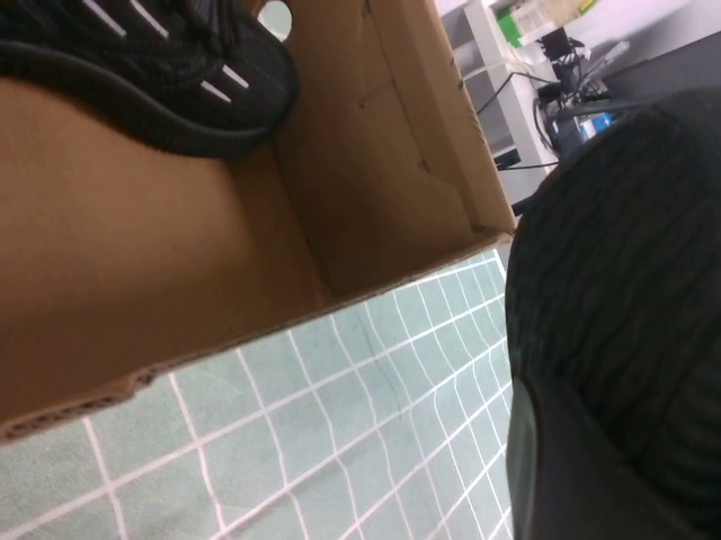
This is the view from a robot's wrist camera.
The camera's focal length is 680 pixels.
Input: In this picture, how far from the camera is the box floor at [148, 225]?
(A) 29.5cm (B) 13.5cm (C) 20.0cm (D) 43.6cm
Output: A
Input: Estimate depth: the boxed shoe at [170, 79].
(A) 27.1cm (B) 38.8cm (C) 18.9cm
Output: A
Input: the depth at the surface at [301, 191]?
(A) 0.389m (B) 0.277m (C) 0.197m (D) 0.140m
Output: A
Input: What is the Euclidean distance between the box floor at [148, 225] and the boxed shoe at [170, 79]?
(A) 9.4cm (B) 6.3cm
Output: B
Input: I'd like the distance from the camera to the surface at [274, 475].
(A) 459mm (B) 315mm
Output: B
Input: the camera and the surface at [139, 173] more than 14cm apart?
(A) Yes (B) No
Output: A
